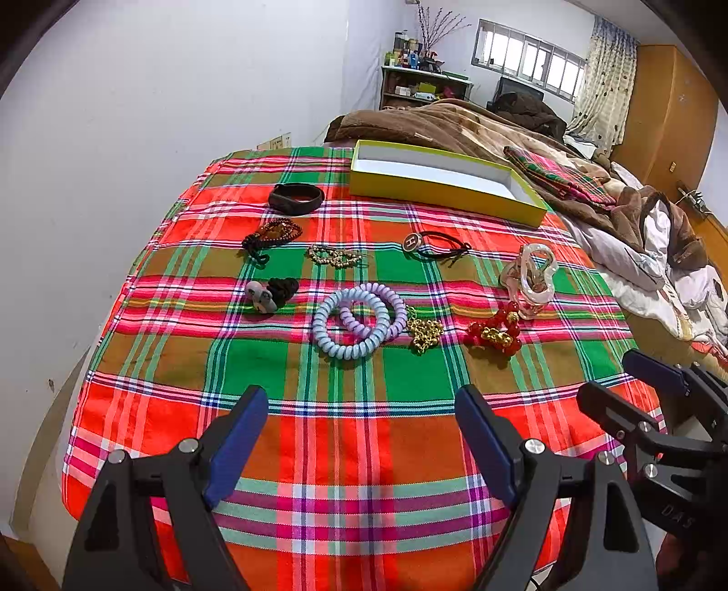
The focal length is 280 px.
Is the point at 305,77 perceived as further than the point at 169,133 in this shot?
Yes

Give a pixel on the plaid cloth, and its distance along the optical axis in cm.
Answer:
[364,455], 14.5 cm

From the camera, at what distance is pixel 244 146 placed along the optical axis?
947 millimetres

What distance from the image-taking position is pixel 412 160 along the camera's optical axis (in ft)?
1.35

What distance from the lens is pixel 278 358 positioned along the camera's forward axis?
181mm

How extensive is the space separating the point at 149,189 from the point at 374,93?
6.279ft

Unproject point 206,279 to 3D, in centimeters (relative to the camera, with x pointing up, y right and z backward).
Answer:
(3.0, -13.7, -22.3)

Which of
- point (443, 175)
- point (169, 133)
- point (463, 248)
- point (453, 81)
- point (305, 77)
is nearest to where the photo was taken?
point (463, 248)

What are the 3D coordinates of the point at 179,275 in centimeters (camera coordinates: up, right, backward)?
(3.5, -16.9, -22.3)

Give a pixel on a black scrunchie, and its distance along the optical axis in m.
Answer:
(275, 291), 0.205 m

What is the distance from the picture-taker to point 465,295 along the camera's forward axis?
22.9 centimetres

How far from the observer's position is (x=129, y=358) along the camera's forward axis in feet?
0.54

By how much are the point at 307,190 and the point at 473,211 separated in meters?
0.21

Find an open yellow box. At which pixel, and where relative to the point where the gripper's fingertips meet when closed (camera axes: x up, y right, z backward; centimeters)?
[455, 196], offset (18.2, 12.0, -18.4)

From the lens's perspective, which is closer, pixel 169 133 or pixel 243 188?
pixel 243 188

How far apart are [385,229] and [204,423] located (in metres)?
0.24

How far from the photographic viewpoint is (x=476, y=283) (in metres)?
0.24

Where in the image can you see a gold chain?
(424, 334)

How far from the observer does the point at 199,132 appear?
0.71 metres

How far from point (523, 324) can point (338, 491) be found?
19.9cm

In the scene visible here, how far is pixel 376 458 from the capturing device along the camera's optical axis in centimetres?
14.5

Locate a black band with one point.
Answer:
[296,199]

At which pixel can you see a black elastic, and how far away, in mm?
[437,246], 276 mm
